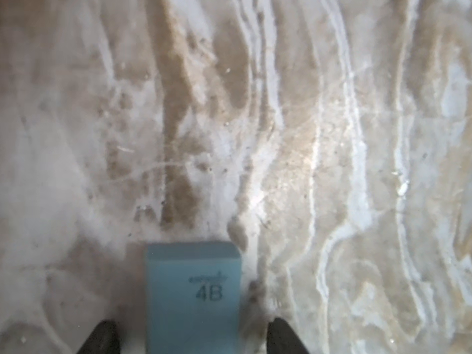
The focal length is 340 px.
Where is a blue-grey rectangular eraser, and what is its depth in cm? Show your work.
Pixel: (194, 272)
Edges: (147, 329), (238, 329)
Span in the image = 238 − 147 = 91 px
True span ≈ 2.4 cm
Distance = focal length × true span ÷ span in the image = 340 × 2.4 ÷ 91 = 9.0 cm
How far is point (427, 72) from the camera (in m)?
0.091
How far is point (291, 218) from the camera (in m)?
0.095
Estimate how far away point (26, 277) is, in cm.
9.1
